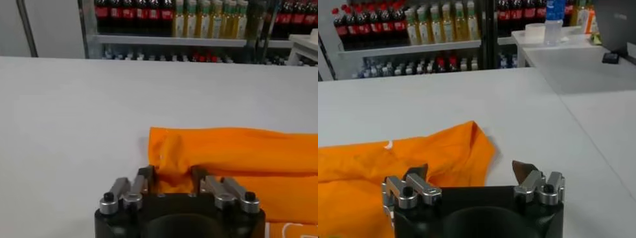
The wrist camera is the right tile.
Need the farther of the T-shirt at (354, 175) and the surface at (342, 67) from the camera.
the surface at (342, 67)
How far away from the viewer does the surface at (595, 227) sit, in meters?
0.227 m
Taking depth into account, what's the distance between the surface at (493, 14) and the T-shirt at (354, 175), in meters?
1.064 m
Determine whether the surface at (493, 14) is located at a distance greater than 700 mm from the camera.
yes
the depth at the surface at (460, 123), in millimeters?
405 mm
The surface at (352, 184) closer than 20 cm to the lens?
no
